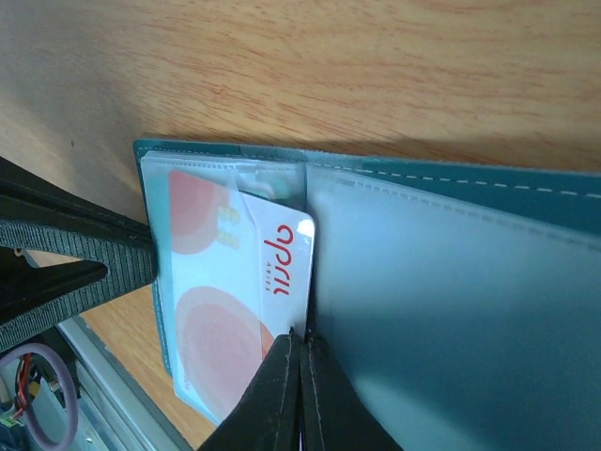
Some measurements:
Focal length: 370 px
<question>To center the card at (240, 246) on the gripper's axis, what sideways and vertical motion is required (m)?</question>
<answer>0.016 metres left and 0.024 metres up.</answer>
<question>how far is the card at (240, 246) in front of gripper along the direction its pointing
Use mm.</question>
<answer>14 millimetres.</answer>
